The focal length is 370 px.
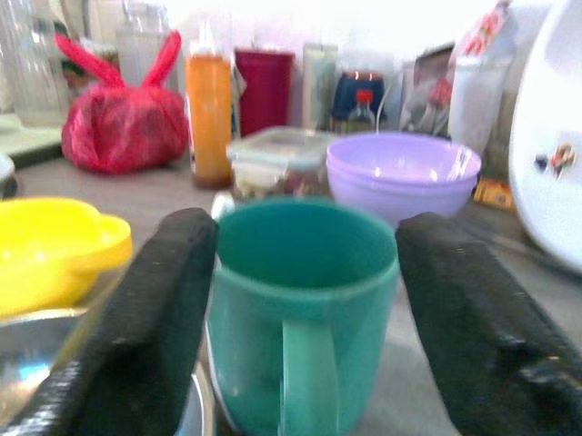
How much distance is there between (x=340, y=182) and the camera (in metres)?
0.33

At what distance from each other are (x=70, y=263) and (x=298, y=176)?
0.23m

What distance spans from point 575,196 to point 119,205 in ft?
1.39

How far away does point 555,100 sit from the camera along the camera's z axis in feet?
1.05

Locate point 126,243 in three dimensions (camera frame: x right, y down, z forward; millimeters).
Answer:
(-101, 20, 225)

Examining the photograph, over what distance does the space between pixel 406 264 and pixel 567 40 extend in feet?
1.23

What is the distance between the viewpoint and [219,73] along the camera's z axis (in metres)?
0.41

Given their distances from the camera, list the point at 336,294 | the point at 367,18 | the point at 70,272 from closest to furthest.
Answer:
the point at 336,294 → the point at 70,272 → the point at 367,18

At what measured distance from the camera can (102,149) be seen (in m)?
0.47

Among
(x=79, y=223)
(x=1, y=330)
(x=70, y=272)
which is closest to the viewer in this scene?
(x=1, y=330)

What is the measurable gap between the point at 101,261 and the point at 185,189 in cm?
24.7

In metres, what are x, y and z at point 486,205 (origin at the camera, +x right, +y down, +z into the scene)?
(0.229, -0.007, 0.430)

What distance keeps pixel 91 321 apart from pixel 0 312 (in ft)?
0.58

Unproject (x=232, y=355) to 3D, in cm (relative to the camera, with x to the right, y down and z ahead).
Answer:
(-2.2, 5.5, 14.0)

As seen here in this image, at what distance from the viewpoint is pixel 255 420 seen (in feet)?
0.48

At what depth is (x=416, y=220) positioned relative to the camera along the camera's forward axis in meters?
0.09

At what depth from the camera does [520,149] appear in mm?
315

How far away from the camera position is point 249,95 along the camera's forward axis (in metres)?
0.61

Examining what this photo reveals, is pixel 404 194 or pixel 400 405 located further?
pixel 404 194

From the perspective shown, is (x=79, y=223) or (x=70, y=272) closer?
(x=70, y=272)

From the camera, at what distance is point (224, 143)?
43.9 cm

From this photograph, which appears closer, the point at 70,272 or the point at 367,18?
the point at 70,272

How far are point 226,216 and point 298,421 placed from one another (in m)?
0.10
